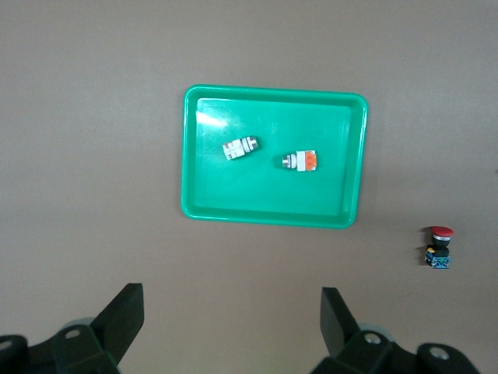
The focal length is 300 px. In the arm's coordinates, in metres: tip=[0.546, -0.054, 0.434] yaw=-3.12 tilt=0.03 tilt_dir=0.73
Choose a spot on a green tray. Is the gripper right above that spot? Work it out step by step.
Green tray: at (250, 188)
Where the gripper would land: (252, 197)
Gap right in the picture: about -0.004 m
Gap up in the picture: about 0.017 m
Picture right, in the arm's axes = (cos(yaw), sin(yaw)) = (cos(-3.12), sin(-3.12)) = (-1.000, -0.022)
Picture up, in the arm's axes = (-sin(yaw), cos(yaw)) = (0.022, -1.000)
Move = gap right * picture right + gap up * picture up = -0.004 * (-1.000, -0.022) + 0.017 * (0.022, -1.000) = (0.004, -0.017) m
Goal = tip + move = (0.546, -0.054) + (0.004, -0.017) = (0.550, -0.071) m
Distance to move = sqrt(0.004^2 + (-0.017)^2) = 0.017 m
Lined up (within 0.02 m)? 0.017 < 0.02, so yes
